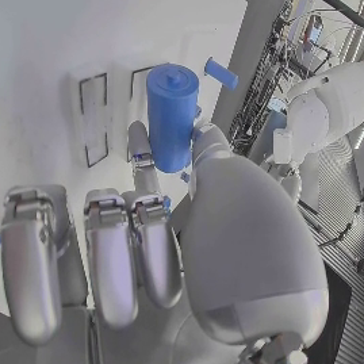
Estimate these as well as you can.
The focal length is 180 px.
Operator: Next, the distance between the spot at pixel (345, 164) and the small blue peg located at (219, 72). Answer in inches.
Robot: That's roughly 122.5 in.
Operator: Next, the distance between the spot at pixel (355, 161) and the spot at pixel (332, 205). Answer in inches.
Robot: That's roughly 52.1 in.
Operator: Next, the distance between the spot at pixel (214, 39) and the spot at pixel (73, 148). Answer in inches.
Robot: That's roughly 7.6 in.
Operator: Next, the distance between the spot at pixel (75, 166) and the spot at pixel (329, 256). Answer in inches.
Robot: That's roughly 70.3 in.
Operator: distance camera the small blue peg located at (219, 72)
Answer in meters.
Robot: Roughly 0.201 m from the viewpoint.
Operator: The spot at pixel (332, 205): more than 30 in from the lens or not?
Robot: Yes.
